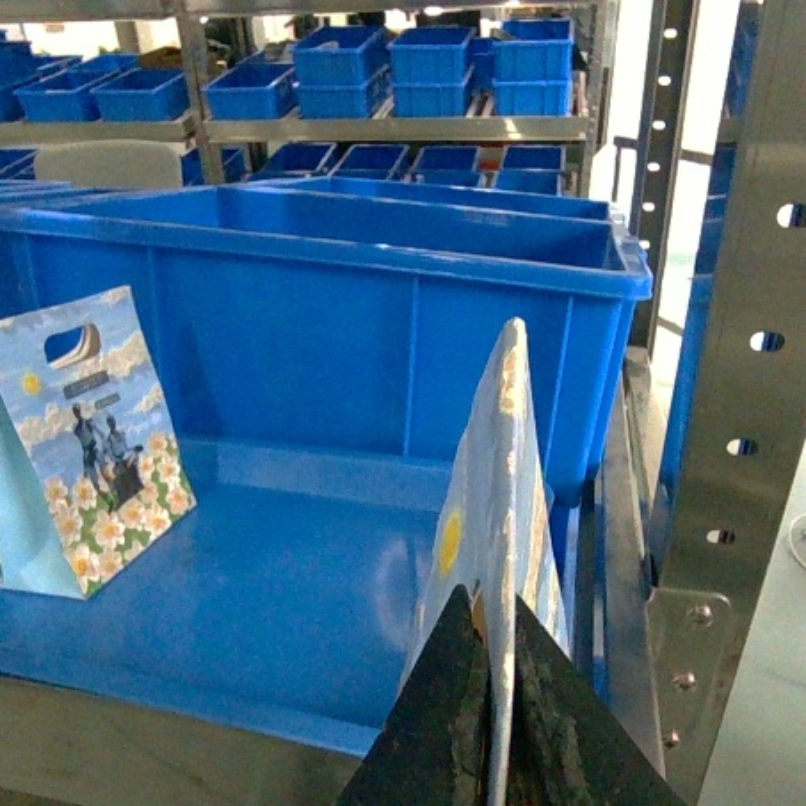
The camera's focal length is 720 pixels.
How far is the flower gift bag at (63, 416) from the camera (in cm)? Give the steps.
Actual size: about 15.3 cm
Edges: (34, 311), (108, 580)
Apparent size = sqrt((108 - 34)^2 + (580 - 311)^2) = 279 px
Depth = focal length * actual size / apparent size = 720 * 15.3 / 279 = 39.5 cm
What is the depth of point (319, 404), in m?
0.511
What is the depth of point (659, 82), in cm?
81.2
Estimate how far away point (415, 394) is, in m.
0.488
